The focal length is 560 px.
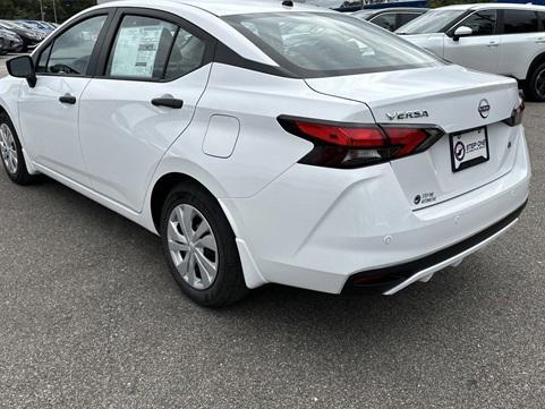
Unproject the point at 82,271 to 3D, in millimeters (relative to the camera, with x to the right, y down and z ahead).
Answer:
(-1208, 424, 3505)

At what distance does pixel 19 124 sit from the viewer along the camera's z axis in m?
4.61

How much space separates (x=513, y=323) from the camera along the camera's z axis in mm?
2945

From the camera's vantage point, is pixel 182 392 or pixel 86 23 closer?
pixel 182 392

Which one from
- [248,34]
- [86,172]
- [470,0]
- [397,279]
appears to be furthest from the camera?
[470,0]

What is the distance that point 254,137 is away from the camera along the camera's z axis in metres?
2.46

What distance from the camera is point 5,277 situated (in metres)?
3.41

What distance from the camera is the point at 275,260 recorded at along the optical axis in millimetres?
2495

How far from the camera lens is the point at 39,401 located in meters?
2.33

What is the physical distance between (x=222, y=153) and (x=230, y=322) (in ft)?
3.03

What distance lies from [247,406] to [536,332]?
61.3 inches

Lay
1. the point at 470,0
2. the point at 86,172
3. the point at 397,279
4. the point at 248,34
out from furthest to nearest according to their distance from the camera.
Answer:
1. the point at 470,0
2. the point at 86,172
3. the point at 248,34
4. the point at 397,279

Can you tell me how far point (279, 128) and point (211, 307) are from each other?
114 centimetres

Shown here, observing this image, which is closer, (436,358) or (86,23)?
(436,358)

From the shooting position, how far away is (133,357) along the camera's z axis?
104 inches

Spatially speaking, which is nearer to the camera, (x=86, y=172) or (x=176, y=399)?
(x=176, y=399)

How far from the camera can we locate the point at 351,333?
285 centimetres

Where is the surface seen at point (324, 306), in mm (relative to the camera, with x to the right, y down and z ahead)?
(288, 564, 3085)

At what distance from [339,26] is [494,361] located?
2.06 meters

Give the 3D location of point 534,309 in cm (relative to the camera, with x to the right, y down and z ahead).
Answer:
(143, 58, 308)

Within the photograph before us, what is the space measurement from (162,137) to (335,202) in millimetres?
1150

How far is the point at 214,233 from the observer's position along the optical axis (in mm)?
2762

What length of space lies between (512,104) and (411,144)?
928mm
